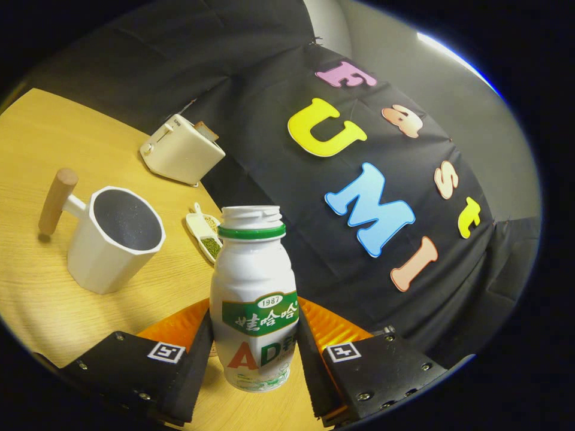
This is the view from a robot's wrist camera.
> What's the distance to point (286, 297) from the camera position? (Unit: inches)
3.9
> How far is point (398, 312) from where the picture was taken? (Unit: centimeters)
68.3
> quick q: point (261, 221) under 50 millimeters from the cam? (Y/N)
N
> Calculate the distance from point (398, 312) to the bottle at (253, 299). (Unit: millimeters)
915
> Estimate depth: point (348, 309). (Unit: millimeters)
699
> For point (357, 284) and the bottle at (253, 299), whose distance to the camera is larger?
point (357, 284)
